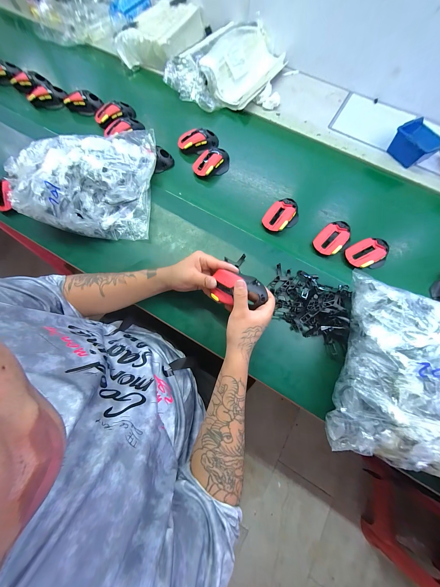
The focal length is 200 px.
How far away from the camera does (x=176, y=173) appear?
0.574 meters

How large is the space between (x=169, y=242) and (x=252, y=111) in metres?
0.523

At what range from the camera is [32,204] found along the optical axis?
0.437m

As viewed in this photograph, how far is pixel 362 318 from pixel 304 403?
0.208 metres

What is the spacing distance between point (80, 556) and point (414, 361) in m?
0.437

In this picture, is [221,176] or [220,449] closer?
[220,449]

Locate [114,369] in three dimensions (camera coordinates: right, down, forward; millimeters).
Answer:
(-177, 129, 335)

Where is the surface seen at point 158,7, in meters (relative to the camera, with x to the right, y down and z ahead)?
(-0.206, -0.956, 0.665)

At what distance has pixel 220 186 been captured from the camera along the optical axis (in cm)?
57.1

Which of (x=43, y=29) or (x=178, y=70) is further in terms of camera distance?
(x=43, y=29)

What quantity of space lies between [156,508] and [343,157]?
2.744 feet

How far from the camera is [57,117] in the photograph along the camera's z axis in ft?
2.021

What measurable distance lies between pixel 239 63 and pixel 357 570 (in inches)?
78.27

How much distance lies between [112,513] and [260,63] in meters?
1.131

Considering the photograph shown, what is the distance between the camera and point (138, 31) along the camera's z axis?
60.5cm

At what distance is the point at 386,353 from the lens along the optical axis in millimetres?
329

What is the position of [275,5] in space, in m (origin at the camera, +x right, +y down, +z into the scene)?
(0.167, -0.866, 0.599)

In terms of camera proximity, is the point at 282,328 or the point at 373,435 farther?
the point at 282,328

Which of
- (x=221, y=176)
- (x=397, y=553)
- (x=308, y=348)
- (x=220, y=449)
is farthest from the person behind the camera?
(x=397, y=553)

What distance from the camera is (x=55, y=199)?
0.427 m

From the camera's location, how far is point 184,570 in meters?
0.194

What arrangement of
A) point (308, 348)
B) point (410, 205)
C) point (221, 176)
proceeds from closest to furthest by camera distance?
point (308, 348), point (221, 176), point (410, 205)

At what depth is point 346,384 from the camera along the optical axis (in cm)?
36.1
